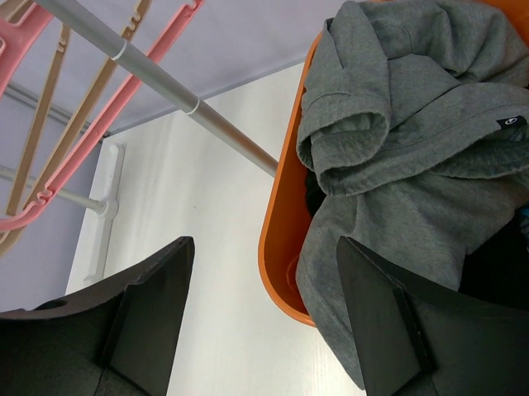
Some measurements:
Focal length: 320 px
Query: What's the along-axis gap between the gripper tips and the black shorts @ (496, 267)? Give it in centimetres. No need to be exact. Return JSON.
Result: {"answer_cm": 5}
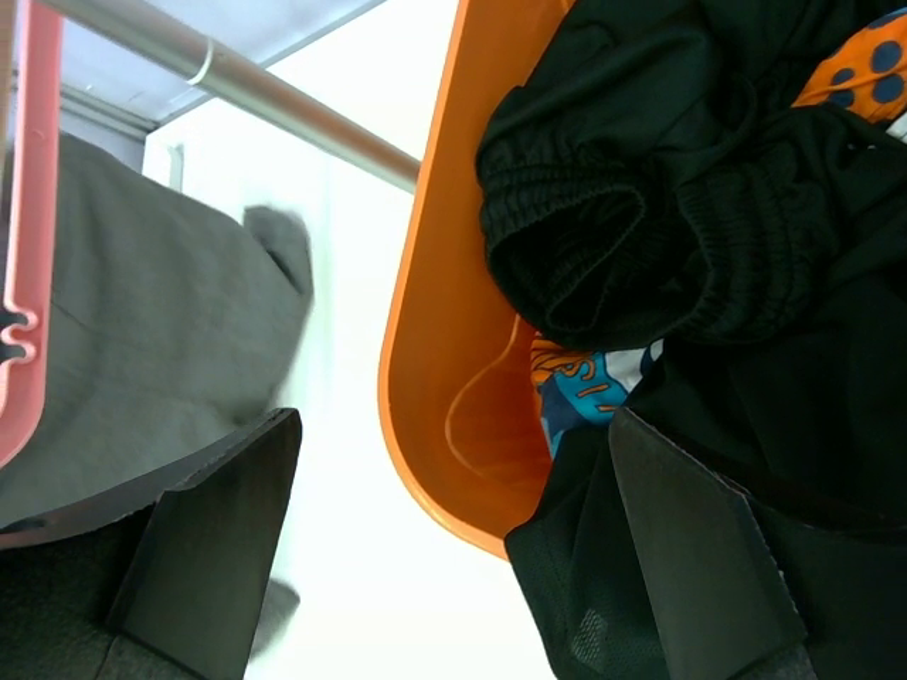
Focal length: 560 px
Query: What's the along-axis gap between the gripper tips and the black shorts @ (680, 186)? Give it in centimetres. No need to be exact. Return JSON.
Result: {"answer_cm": 14}
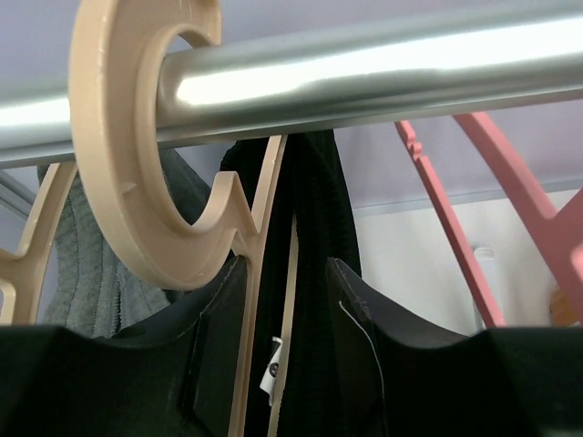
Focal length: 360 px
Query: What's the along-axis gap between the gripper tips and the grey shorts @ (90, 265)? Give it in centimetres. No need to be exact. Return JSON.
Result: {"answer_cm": 7}
